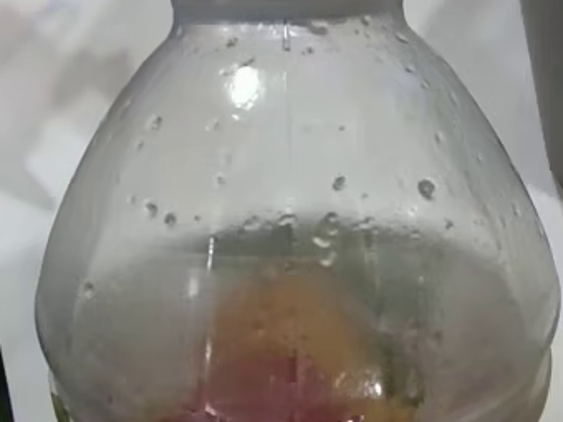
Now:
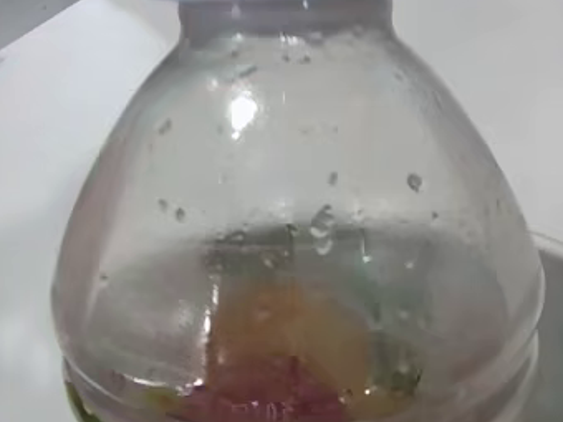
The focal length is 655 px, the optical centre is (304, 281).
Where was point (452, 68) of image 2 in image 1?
out of view
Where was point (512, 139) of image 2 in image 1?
out of view
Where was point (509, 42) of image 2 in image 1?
out of view
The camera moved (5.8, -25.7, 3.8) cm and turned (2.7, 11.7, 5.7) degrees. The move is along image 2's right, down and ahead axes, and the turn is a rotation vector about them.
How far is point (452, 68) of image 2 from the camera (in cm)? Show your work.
In image 1: out of view, so can't triangulate
Depth ≈ 55.1 cm
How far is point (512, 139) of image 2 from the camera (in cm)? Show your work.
In image 1: out of view, so can't triangulate
Depth ≈ 51.6 cm
